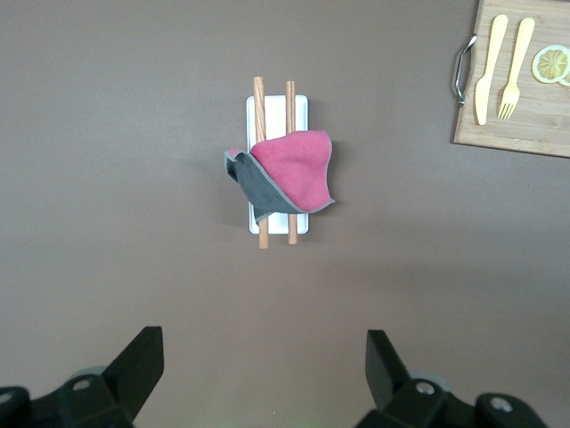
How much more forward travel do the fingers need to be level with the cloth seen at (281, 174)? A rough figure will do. 34 cm.
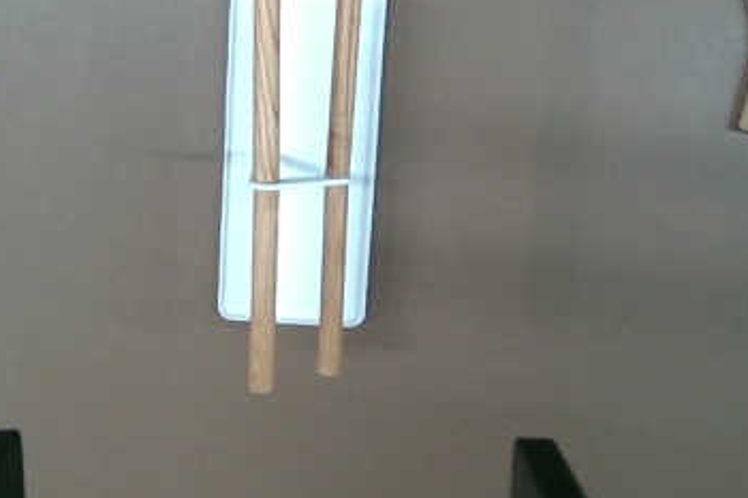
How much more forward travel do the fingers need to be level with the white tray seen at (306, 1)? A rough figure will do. 42 cm.
